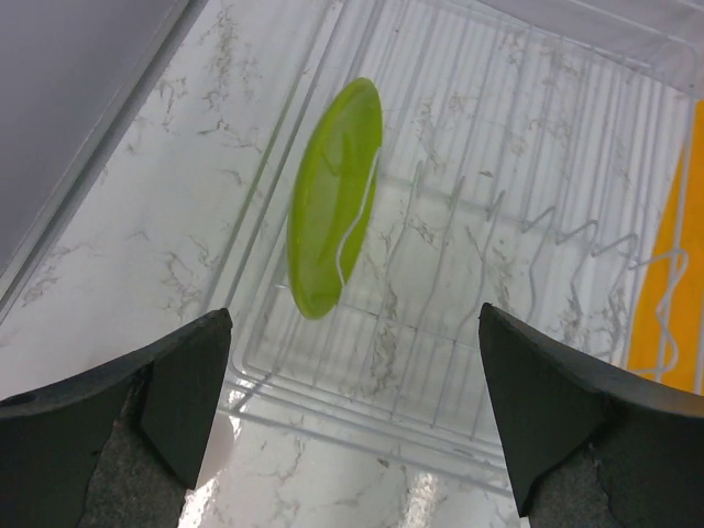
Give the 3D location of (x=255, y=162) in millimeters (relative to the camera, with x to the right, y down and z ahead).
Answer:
(-85, -85, 355)

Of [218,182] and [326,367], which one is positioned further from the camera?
[218,182]

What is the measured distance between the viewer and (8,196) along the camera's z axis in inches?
12.64

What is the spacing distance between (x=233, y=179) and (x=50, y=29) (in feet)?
0.526

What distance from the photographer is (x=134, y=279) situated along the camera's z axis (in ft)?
1.060

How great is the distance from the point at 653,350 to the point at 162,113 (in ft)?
1.489

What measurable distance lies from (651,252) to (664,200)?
0.054 metres

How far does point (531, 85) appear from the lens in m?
0.402

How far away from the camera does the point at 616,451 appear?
69 mm

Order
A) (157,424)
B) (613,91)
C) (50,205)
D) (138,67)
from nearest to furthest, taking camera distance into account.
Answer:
(157,424) < (50,205) < (138,67) < (613,91)

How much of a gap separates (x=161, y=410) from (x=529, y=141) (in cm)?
38.2

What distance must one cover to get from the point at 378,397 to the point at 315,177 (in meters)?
0.187

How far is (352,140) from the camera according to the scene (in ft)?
0.891

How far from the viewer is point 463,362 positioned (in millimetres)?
337

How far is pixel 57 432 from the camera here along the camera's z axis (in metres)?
0.064

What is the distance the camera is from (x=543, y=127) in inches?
15.49

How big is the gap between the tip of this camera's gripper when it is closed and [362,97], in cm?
15.5

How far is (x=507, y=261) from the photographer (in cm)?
36.0

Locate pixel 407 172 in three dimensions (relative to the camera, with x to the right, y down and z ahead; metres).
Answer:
(0.042, -0.080, 0.368)

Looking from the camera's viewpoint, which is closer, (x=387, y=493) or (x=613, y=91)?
(x=387, y=493)

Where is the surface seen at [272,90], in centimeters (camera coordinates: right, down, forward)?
(-7.5, -15.1, 37.1)

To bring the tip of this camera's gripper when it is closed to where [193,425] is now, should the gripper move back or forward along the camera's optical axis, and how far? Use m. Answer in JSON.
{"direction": "back", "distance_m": 0.035}

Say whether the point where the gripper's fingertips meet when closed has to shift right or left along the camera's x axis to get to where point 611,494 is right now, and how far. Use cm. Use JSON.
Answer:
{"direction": "right", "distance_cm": 4.4}

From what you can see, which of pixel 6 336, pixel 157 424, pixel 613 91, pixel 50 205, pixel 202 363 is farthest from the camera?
pixel 613 91

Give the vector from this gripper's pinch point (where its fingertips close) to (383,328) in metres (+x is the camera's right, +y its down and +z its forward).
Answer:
(0.021, 0.030, 0.187)

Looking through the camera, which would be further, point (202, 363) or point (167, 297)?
point (167, 297)

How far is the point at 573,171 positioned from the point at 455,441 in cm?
25.7
